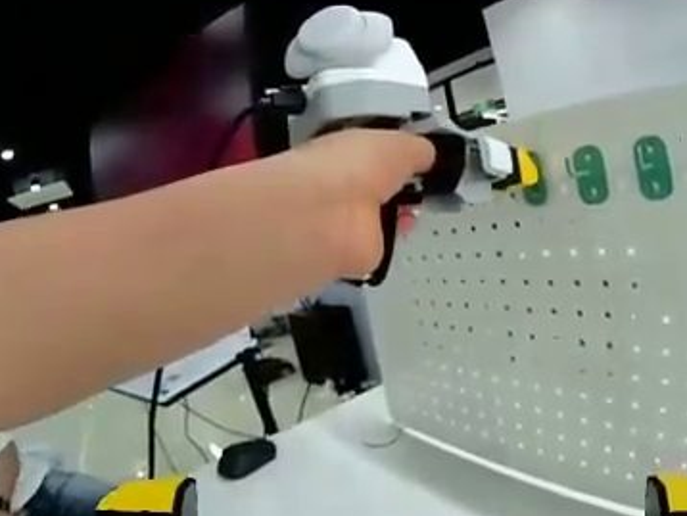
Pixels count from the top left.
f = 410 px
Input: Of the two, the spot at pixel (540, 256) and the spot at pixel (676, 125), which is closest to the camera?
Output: the spot at pixel (676, 125)
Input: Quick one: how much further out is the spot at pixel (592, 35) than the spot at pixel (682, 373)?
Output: approx. 72.8 inches
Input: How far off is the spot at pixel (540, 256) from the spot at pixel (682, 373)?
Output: approx. 6.0 inches
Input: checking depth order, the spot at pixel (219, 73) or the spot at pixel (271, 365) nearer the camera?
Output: the spot at pixel (219, 73)
